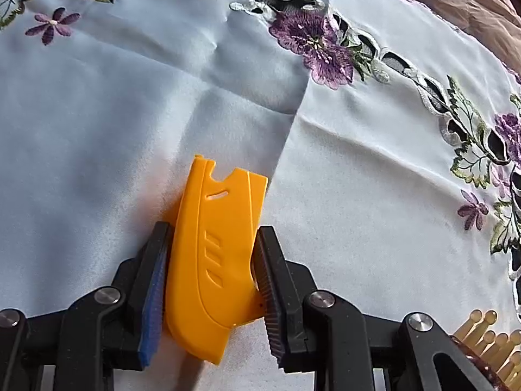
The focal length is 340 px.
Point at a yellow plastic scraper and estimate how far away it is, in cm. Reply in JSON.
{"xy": [213, 295], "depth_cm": 9.3}
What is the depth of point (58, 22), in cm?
15.8
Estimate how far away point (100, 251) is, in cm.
11.3
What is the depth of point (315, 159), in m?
0.152
